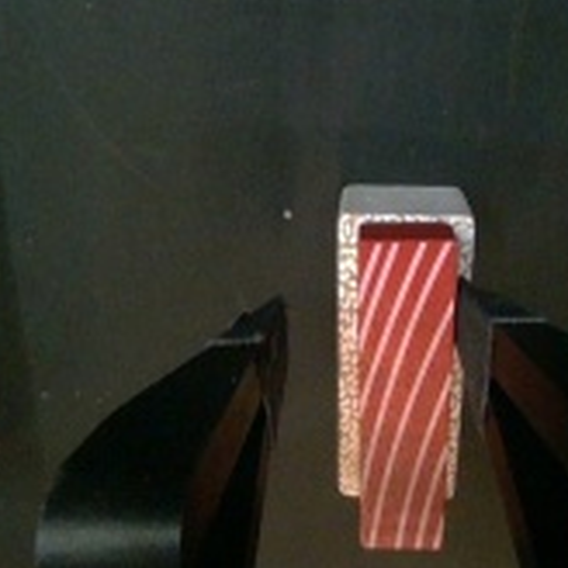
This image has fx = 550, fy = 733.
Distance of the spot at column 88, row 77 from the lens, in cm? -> 15.2
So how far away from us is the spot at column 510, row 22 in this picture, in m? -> 0.127
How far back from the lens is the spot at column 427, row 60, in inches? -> 5.2
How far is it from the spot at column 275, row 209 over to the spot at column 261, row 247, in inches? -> 0.4
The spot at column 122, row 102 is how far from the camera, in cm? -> 15.2
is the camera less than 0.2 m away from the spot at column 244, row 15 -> yes
